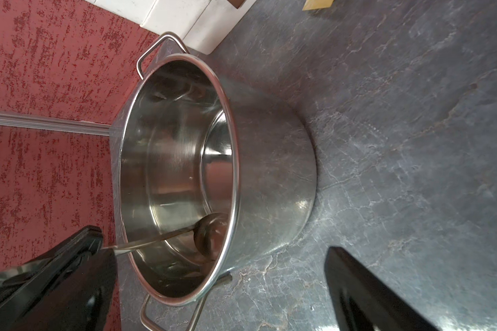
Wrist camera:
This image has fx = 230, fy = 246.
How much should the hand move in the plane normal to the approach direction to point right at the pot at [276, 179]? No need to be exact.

It's 2 inches right and 2 inches down in the gripper's frame.

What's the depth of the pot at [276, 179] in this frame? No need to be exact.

Its depth is about 9 inches.

